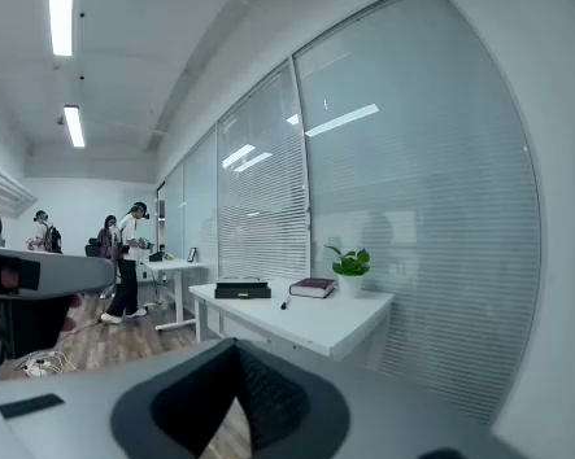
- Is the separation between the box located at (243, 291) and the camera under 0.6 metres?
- No
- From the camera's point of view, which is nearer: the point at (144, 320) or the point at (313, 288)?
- The point at (313, 288)
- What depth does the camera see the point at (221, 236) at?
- About 1.90 metres
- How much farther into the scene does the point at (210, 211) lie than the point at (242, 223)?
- About 0.40 metres
